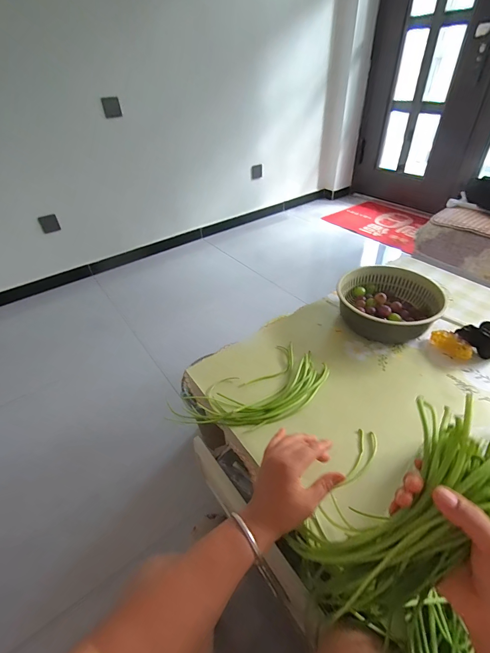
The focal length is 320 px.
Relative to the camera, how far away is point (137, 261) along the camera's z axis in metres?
1.922

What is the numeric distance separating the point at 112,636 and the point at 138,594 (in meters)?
0.037

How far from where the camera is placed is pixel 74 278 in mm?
1688

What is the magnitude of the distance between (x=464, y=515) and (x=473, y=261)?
120.2 cm

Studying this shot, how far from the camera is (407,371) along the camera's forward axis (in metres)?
0.616

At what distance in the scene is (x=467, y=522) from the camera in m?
0.254

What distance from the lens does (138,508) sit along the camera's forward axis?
3.588ft

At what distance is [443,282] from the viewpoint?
0.846 meters

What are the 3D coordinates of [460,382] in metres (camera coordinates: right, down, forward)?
(0.405, 0.105, 0.594)

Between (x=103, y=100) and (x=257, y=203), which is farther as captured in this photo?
(x=257, y=203)

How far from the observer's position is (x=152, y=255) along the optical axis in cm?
197.7

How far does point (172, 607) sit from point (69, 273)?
166.8 cm

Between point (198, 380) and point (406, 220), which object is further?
point (406, 220)

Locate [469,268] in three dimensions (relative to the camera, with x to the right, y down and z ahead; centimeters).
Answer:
(83.9, -21.6, 118.1)

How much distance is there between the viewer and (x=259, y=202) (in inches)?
99.14

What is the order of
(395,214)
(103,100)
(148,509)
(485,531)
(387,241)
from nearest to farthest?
(485,531)
(148,509)
(103,100)
(387,241)
(395,214)

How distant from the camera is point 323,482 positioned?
1.288 ft

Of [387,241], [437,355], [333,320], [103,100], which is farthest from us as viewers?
[387,241]

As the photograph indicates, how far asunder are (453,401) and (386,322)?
19.6 centimetres

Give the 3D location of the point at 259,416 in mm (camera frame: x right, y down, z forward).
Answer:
(24, 154, 544)

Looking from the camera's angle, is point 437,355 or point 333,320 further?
point 333,320

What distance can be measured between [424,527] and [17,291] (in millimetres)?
1758

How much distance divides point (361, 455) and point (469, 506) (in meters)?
0.238
